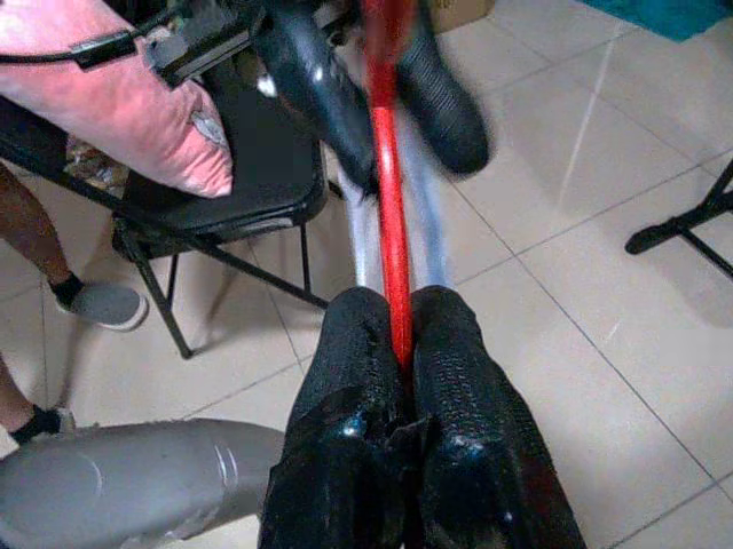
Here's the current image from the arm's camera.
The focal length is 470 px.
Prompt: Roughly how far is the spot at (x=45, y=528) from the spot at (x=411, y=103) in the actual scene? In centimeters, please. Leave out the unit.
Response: 31.4

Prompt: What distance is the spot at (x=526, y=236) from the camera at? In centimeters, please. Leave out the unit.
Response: 107.1

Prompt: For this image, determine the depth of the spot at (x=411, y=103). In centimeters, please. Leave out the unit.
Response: 11.6

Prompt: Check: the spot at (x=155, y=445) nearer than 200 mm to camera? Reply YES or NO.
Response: NO

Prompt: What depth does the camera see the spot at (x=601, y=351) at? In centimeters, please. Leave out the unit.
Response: 89.7

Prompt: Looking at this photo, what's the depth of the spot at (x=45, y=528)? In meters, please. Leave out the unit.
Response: 0.263

